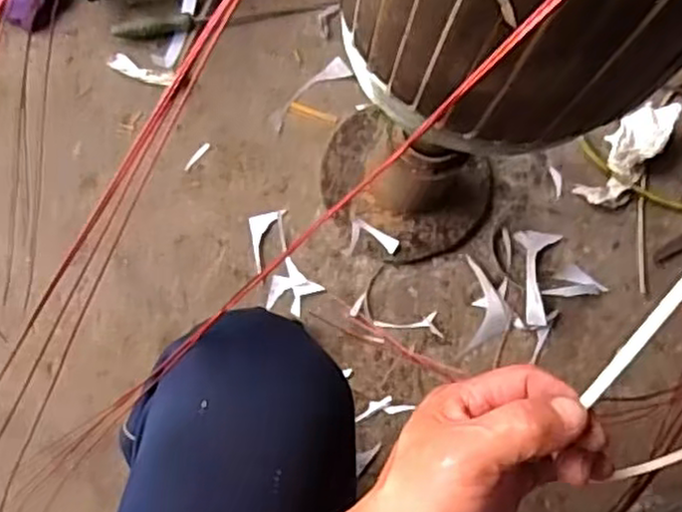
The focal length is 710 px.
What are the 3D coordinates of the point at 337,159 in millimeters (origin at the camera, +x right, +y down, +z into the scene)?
(-8, -116, 893)

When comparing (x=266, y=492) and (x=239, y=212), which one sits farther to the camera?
(x=239, y=212)

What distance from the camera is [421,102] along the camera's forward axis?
0.47m

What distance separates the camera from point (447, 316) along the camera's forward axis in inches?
34.50

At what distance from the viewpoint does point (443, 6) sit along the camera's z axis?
37.9 cm

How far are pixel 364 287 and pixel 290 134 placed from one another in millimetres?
213

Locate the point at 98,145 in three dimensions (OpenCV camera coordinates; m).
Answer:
(-0.305, -0.137, 0.871)

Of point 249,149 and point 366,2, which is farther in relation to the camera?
point 249,149

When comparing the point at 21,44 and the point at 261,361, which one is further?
the point at 21,44

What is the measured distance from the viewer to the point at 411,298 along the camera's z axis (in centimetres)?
87.8

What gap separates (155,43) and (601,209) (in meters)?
0.60

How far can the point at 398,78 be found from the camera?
1.513 ft

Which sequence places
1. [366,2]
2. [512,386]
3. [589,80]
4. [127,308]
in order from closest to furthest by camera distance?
1. [512,386]
2. [589,80]
3. [366,2]
4. [127,308]

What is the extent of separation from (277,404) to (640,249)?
0.69 metres

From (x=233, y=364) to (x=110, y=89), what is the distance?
0.64m

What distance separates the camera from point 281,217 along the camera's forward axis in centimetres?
87.5

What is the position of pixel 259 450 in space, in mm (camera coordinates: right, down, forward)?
(-42, 99, 348)

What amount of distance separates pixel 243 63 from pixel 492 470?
725mm

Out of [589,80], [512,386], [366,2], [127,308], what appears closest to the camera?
[512,386]

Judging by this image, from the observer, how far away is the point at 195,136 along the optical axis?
89.5 cm

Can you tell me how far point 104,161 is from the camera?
0.87 m

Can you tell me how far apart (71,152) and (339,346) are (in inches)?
16.12

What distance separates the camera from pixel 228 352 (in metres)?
0.36
